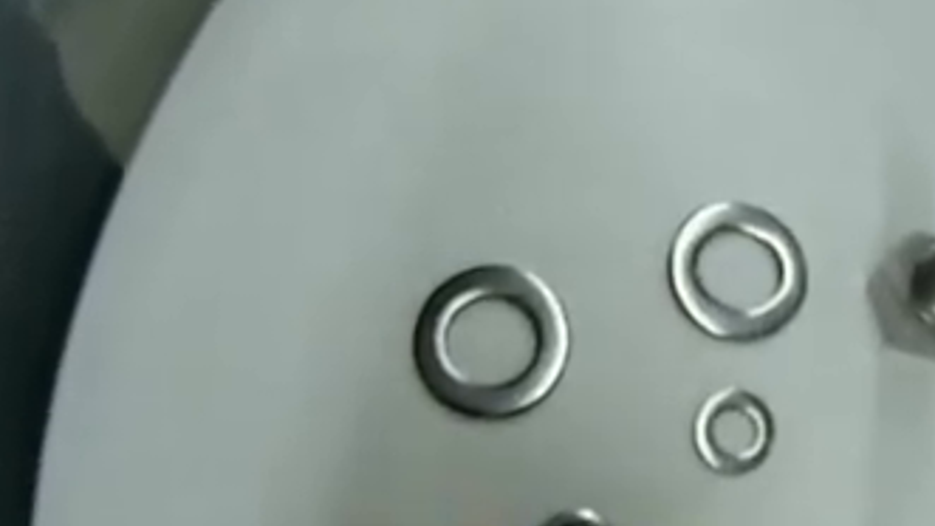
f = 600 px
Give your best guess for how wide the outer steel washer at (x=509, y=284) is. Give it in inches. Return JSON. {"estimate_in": 1.4}
